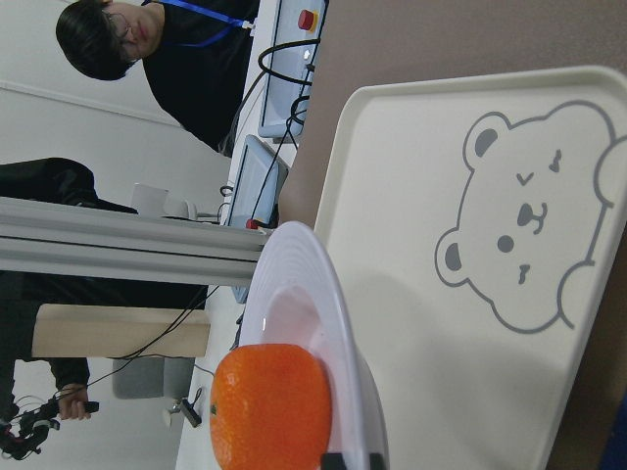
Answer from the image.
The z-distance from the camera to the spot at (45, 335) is 103.7 centimetres.
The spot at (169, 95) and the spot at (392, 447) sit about 128.6 centimetres from each other.
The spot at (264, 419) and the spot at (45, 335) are 106.1 centimetres apart.
